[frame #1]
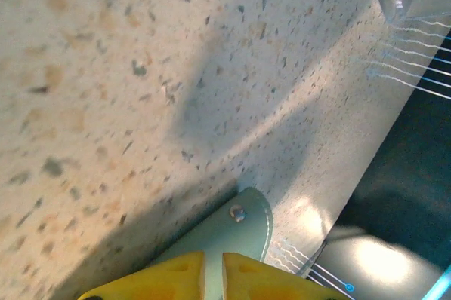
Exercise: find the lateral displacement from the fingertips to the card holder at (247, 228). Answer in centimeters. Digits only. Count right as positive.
1.4
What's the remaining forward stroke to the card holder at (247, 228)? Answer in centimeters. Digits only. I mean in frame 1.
2.6
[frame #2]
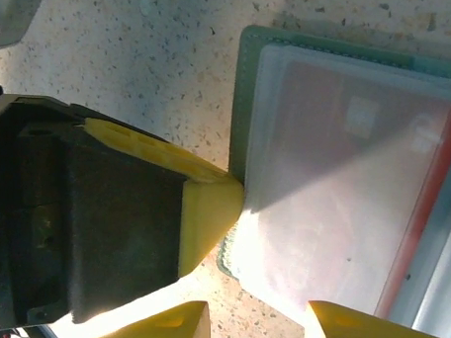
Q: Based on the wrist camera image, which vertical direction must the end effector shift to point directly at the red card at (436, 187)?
up
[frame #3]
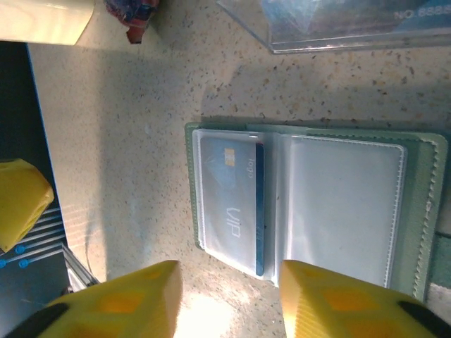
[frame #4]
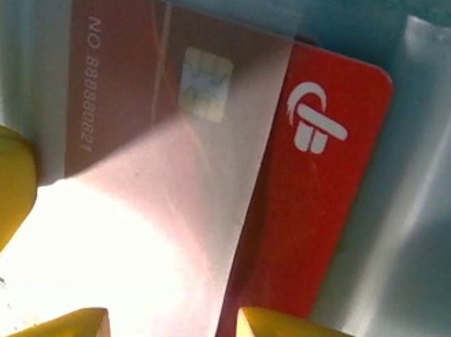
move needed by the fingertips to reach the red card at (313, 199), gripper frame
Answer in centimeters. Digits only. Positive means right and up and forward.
[2.2, 2.7, 0.2]
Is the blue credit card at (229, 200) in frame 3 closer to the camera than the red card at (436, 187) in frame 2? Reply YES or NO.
NO
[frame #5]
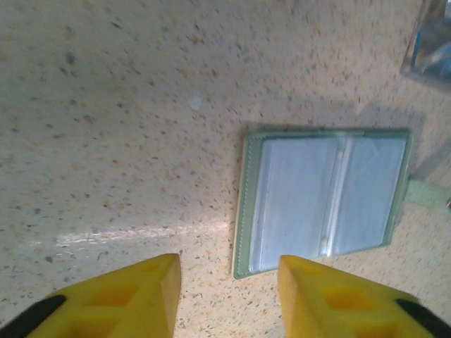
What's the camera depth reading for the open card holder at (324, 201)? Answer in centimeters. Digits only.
20.0
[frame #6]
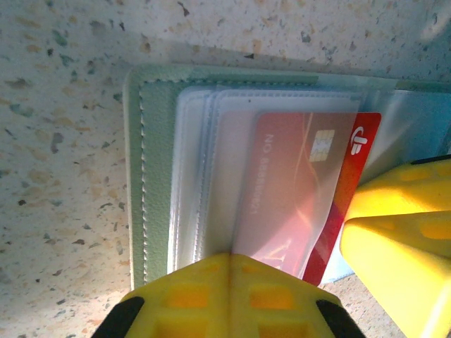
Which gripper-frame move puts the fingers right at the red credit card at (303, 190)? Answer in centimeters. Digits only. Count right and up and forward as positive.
[2.5, 2.3, 1.4]
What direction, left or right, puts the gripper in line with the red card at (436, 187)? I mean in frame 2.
right
